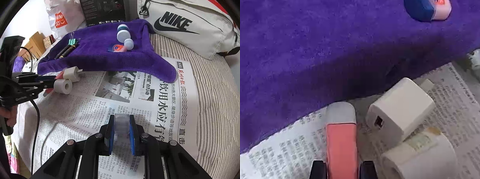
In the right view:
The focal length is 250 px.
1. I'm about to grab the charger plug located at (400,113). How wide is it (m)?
0.025 m
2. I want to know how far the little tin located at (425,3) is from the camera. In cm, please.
17.9 cm
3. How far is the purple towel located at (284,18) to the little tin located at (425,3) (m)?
0.114 m
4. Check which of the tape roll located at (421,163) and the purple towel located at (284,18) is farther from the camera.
The purple towel
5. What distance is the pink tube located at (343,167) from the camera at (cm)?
11.7 cm
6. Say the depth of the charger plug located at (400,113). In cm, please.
12.6 cm
